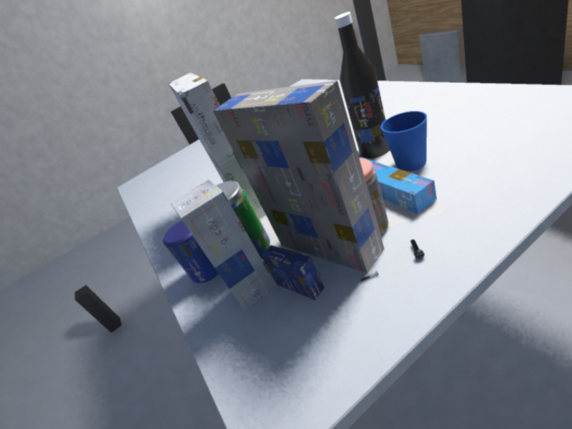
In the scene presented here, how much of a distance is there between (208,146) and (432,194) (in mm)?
422

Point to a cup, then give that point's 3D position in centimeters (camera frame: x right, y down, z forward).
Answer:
(408, 141), at (23.4, -14.0, 65.1)

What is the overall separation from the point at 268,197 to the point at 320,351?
0.832ft

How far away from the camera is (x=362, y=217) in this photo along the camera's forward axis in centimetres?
49.5

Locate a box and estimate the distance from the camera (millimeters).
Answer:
[293, 271], 507 millimeters

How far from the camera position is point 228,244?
50.5 centimetres

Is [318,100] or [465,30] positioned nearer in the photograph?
[318,100]

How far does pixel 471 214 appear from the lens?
0.551m

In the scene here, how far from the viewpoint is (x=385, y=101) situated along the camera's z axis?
102.9 centimetres

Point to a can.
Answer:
(189, 254)

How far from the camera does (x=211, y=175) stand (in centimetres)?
107.0

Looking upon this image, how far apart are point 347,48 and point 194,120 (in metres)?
0.334

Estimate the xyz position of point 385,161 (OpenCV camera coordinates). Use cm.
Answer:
(22.3, -12.0, 76.8)

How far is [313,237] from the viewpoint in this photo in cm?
56.6

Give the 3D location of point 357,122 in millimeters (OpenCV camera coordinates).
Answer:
(157, -203, 754)

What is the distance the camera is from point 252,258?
21.07 inches

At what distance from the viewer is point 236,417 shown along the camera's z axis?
0.429 metres

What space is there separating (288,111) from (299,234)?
238 millimetres

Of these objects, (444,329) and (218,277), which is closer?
(444,329)

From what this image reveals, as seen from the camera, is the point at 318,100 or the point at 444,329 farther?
the point at 444,329
